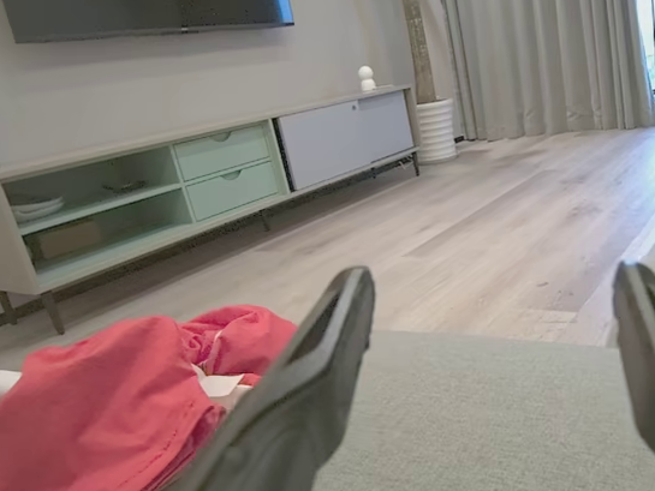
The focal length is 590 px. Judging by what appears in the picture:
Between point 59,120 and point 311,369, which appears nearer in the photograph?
point 311,369

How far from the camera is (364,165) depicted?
294.5cm

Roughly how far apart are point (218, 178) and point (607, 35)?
97.51 inches

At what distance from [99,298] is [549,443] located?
7.291 ft

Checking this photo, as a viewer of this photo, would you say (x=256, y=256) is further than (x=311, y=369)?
Yes

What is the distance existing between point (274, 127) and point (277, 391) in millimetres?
2538

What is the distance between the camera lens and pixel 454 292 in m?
1.575

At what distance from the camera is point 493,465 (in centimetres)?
32.2

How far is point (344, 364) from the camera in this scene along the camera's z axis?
0.287 feet

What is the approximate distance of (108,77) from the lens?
2.483 metres

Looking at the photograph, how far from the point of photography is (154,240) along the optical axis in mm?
2245

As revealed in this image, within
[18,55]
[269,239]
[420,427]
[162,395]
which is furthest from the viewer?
[269,239]

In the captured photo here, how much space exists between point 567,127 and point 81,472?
3781 mm

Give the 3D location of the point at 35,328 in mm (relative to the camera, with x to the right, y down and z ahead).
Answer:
(-892, 260, 2147)

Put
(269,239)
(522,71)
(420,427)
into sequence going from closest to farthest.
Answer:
(420,427), (269,239), (522,71)

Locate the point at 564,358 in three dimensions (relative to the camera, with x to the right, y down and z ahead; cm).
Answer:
(18.1, 8.9, 43.4)

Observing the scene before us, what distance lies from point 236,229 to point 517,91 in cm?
211.3

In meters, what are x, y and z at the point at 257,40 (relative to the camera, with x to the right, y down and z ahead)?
(-0.316, -0.974, 2.961)

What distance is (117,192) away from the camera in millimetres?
2391

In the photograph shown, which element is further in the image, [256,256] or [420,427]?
[256,256]

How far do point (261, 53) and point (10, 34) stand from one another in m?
1.043

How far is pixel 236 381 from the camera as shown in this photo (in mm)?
469

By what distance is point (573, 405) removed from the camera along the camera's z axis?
356mm
